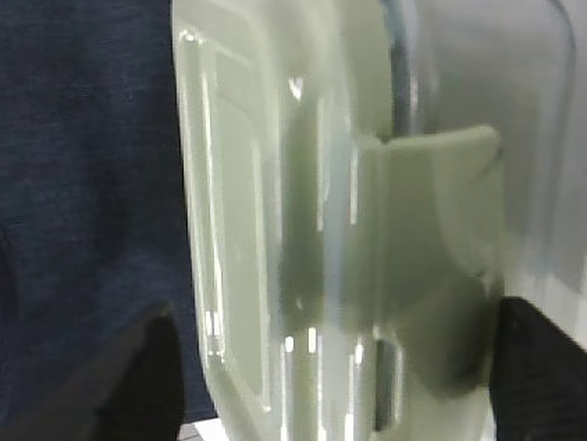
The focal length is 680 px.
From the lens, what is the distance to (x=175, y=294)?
30.7cm

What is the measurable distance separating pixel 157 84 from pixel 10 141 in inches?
2.47

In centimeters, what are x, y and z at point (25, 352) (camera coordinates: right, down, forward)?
(-10.9, 5.4, 29.0)

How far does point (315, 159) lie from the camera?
102mm

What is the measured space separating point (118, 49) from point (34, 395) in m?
0.151

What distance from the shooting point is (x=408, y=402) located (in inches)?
4.44

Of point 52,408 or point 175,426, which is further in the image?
point 175,426

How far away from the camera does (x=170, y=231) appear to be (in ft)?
0.975

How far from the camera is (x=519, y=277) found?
0.495 feet

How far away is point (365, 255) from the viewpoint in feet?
0.334

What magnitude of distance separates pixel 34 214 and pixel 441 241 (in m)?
0.219

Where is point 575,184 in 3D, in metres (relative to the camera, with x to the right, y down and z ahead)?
(0.056, -0.007, 0.134)

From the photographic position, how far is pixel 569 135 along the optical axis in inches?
5.21

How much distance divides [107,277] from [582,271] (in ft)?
0.691

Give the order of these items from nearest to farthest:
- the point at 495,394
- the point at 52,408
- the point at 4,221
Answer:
the point at 52,408, the point at 495,394, the point at 4,221

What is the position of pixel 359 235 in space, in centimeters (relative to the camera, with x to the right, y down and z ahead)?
(1.0, 0.2, 10.0)

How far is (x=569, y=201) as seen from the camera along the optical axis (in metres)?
0.136

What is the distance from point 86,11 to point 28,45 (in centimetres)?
2.7

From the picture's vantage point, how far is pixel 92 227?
289 millimetres

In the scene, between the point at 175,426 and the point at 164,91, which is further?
the point at 164,91

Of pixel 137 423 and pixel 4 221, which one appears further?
pixel 4 221

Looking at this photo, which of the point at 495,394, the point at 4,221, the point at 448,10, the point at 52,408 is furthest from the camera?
the point at 4,221

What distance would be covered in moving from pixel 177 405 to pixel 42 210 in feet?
0.615
